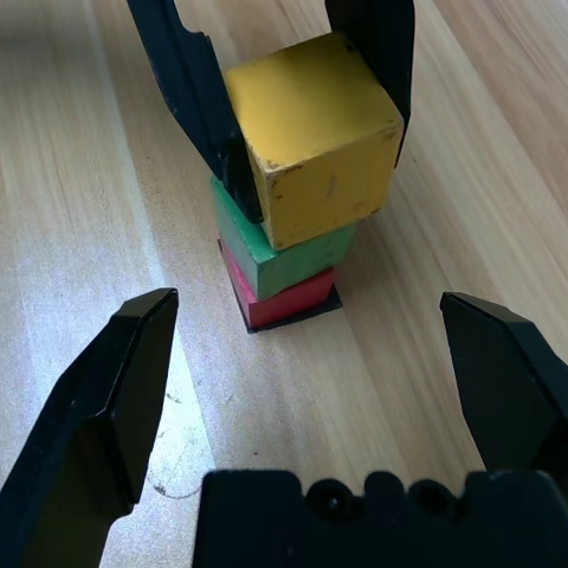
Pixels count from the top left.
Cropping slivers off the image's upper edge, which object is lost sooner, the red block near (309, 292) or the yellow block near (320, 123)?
the yellow block

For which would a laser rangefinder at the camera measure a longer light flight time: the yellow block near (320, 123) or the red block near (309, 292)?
the red block

